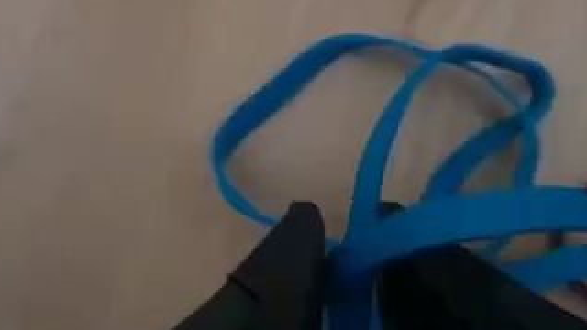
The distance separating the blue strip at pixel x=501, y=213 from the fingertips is 1.2 inches.
